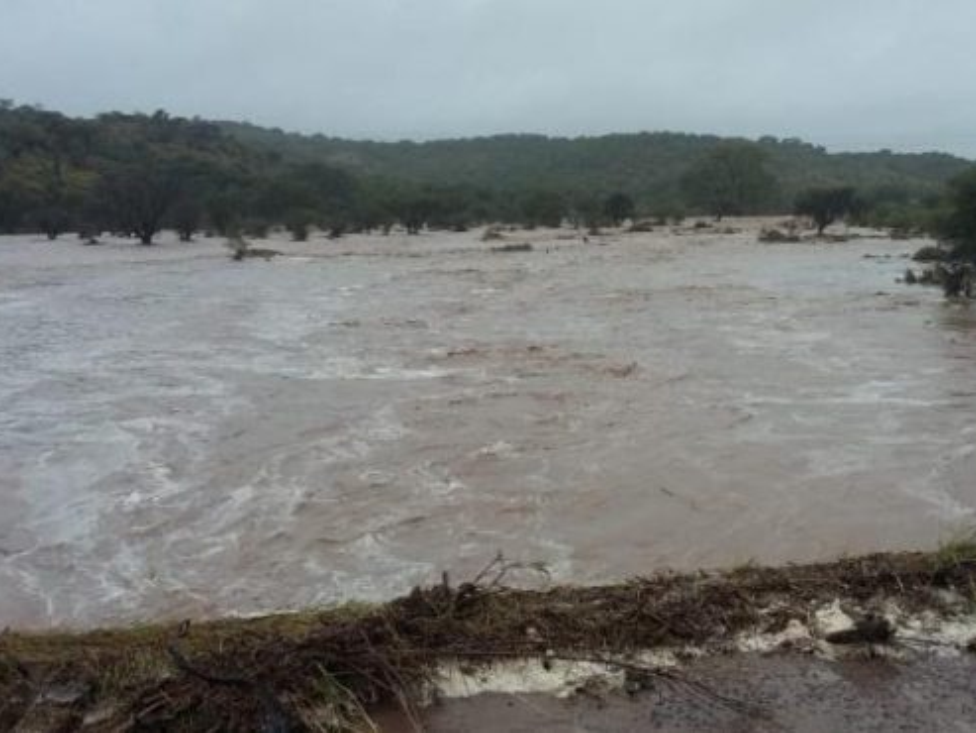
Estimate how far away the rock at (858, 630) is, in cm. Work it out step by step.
Opposite edges: (825, 636), (894, 633)
True span: about 25.0 cm
Span in pixels = sqrt((894 - 825)^2 + (636 - 633)^2) = 69 px
Focal length: about 1140 px
Depth = focal length * true span / span in pixels = 1140 * 25.0 / 69 = 413.0 cm
